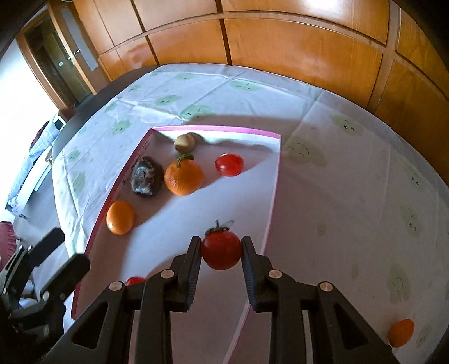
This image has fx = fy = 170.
the tomato located at column 229, row 165 grasp width - 31 mm
Euclidean the orange located at column 120, row 212–the tomato located at column 229, row 165 - 135 mm
the orange located at column 120, row 212 distance to camera - 173 mm
nearer item, the tray vs the tomato located at column 229, row 165 - the tray
